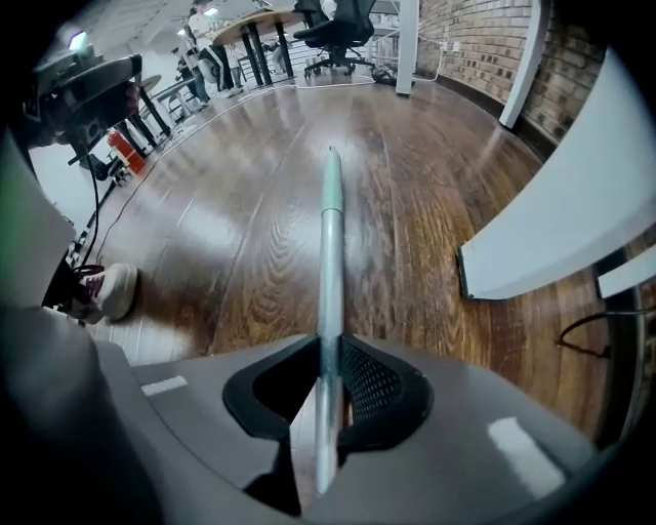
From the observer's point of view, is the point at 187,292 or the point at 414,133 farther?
the point at 414,133

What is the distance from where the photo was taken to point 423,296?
123 millimetres

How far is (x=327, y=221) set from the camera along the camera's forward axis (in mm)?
139

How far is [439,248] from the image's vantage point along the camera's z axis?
139 millimetres

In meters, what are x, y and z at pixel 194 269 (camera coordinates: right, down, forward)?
(-0.179, 0.014, 0.166)

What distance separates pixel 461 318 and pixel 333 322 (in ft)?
0.383

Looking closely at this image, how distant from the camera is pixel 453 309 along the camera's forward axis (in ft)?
0.377

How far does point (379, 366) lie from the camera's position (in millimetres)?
68

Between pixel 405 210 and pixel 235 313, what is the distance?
214 millimetres

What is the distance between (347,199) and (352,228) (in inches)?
1.67

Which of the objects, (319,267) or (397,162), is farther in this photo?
(397,162)

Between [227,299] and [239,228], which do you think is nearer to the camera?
[227,299]

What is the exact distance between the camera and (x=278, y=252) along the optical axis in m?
0.160

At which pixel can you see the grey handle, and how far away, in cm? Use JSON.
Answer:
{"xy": [330, 236], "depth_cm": 13.4}

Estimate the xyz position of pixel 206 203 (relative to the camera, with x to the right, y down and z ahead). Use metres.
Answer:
(-0.212, -0.095, 0.217)

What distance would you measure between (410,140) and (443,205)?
167mm

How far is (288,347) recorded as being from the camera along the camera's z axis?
8.9cm

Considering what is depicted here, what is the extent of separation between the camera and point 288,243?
163mm
